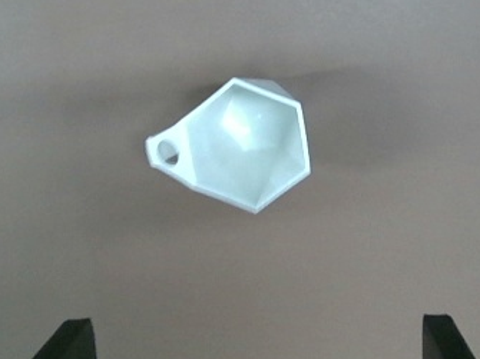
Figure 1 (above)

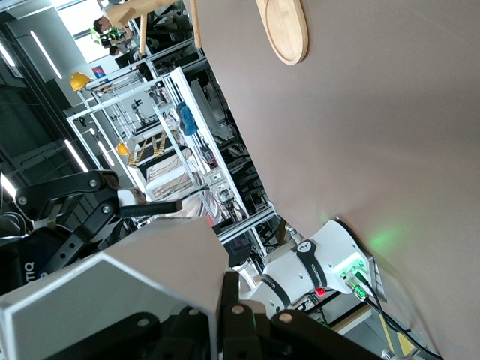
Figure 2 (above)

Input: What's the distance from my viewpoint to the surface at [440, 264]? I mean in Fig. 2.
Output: 0.494 m
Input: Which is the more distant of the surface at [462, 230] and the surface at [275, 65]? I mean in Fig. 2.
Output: The surface at [275, 65]
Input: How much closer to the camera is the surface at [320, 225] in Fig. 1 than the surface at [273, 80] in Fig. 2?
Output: 0.281 m
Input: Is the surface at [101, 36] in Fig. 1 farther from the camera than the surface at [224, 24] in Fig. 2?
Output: No
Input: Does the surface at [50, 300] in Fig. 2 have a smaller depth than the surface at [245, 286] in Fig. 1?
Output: Yes
